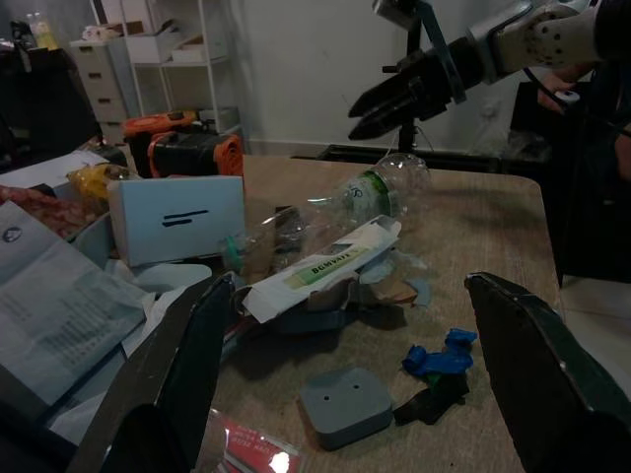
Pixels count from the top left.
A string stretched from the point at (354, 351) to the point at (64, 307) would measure 19 cm.
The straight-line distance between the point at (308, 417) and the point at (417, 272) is 14 cm.
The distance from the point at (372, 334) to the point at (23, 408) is 21 cm.
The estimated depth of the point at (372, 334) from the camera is 29 cm.
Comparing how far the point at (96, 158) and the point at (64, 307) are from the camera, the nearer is the point at (64, 307).
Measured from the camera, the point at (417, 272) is 32 cm away.
